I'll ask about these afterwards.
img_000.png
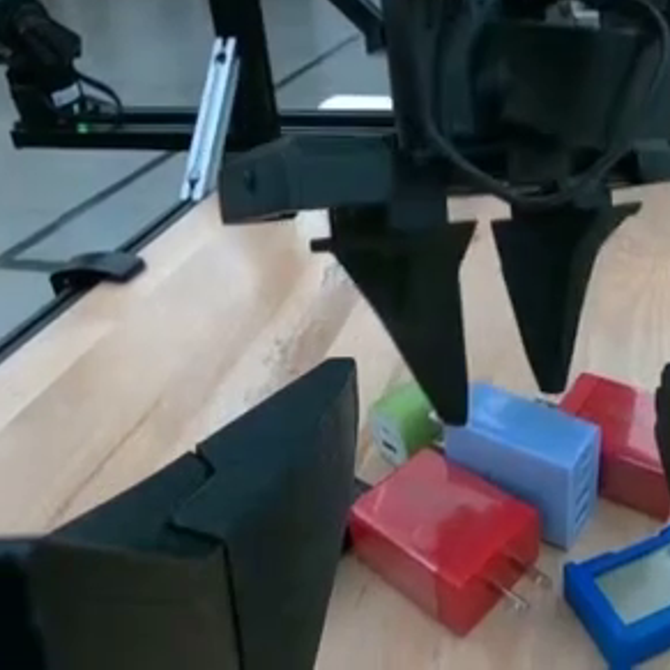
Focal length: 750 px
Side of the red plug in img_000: right.
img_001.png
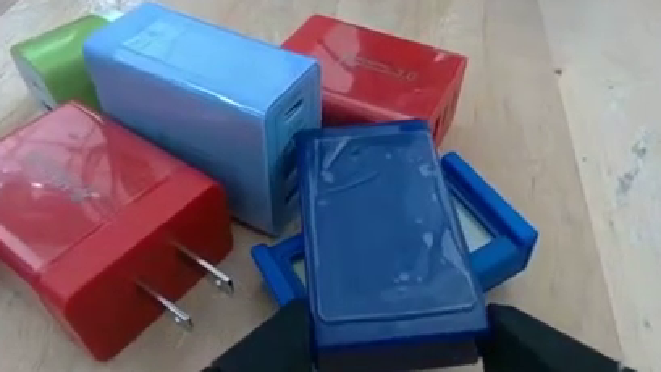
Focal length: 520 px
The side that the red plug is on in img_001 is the left.
